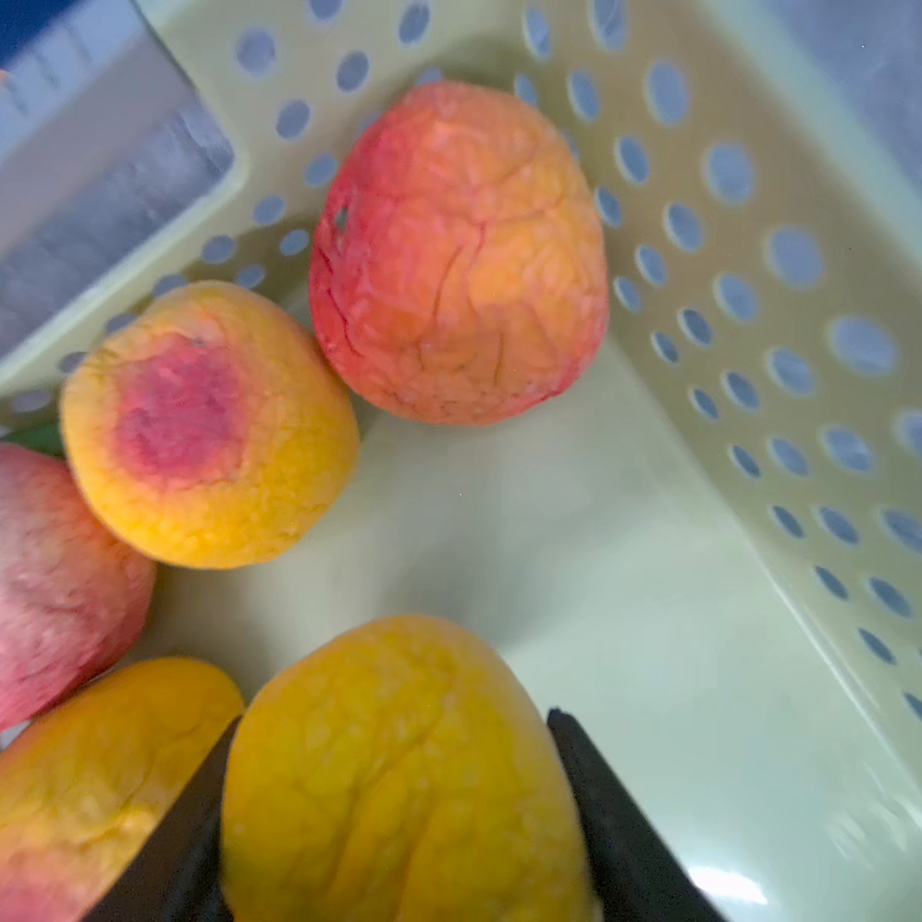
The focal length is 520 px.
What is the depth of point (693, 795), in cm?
13.3
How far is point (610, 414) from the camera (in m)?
0.134
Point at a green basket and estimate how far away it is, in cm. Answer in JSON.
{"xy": [809, 552], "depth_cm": 11.2}
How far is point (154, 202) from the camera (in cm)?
10.5
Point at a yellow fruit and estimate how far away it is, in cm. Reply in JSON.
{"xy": [399, 808], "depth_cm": 6.5}
